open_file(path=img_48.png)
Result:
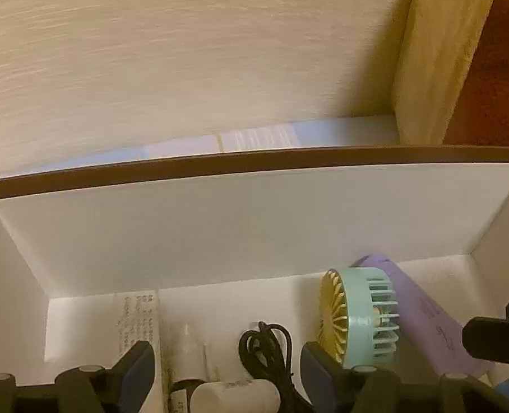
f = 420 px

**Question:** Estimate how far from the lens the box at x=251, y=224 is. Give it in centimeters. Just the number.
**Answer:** 24.2

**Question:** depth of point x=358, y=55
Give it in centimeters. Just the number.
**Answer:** 38.4

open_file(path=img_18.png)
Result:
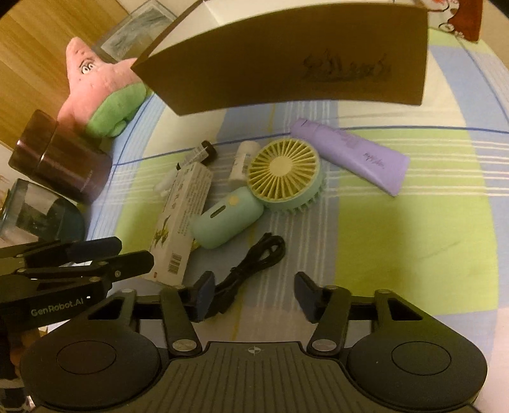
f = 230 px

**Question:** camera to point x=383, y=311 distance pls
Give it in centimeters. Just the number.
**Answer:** 7.0

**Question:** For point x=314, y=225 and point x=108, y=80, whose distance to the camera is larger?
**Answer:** point x=108, y=80

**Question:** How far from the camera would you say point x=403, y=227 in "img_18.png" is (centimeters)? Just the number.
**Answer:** 16.3

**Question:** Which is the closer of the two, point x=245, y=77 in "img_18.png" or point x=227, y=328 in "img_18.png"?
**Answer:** point x=227, y=328 in "img_18.png"

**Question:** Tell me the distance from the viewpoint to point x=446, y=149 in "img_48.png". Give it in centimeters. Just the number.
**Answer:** 22.6

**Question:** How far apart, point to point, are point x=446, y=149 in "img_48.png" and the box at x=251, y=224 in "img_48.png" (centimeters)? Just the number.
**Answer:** 12.4

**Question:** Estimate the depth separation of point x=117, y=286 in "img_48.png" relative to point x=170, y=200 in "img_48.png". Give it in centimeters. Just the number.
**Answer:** 5.3

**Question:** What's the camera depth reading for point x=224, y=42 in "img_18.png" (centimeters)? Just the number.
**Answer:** 18.6

